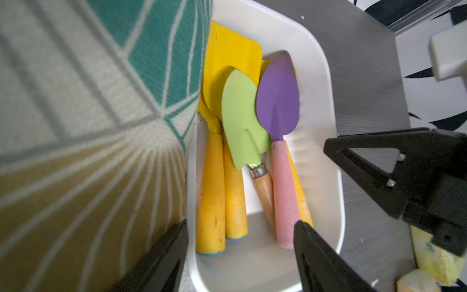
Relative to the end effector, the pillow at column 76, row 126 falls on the left.
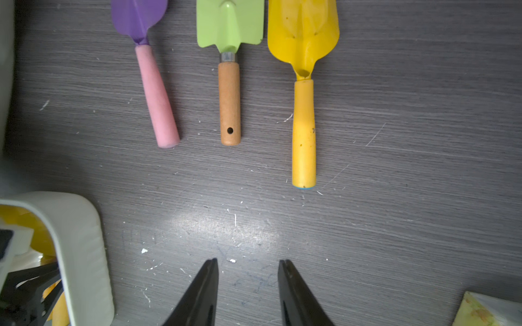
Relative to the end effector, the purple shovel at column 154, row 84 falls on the left.
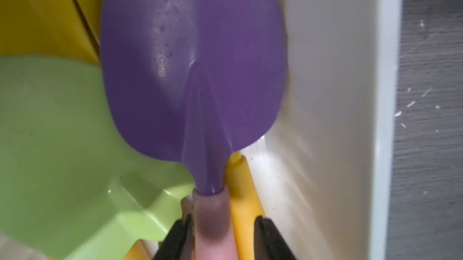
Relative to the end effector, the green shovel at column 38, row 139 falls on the left.
